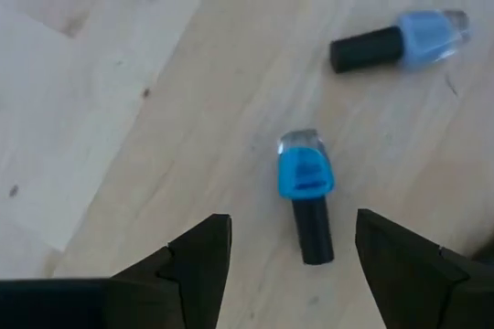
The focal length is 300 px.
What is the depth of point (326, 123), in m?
0.155
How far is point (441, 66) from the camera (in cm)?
15.5
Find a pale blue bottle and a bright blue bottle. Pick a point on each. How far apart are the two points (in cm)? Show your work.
Pale blue bottle: at (400, 45), depth ≈ 13.8 cm
Bright blue bottle: at (306, 185), depth ≈ 13.8 cm
Gap across the image ≈ 8.0 cm
Depth gap = 13.8 − 13.8 = 0.0 cm
Straight-line distance = √(gap across the image² + depth gap²) = √(8.0² + 0.0²) = 8.0 cm
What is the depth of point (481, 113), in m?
0.156
